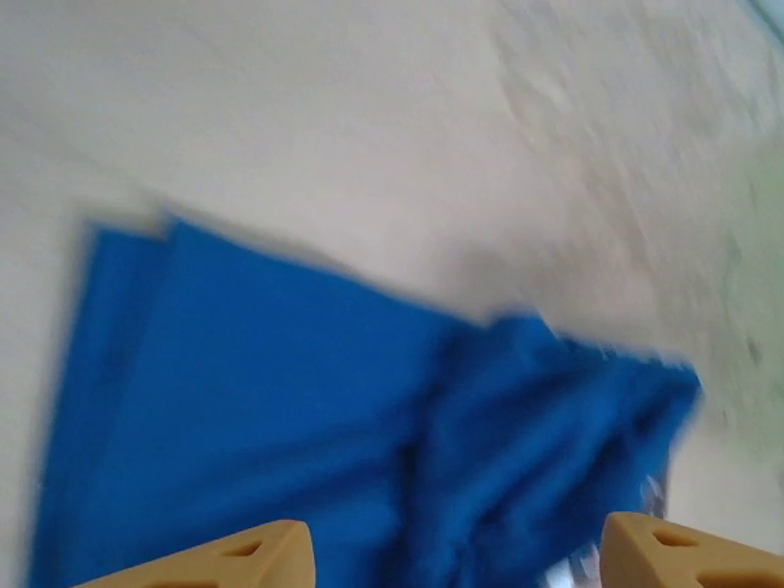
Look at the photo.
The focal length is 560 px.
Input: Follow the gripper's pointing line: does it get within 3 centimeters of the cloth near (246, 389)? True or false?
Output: False
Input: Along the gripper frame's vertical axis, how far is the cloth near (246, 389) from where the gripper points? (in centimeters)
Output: 3.1 down
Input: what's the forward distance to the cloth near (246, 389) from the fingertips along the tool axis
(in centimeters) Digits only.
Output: 9.9
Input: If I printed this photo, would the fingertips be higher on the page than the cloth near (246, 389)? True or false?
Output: False
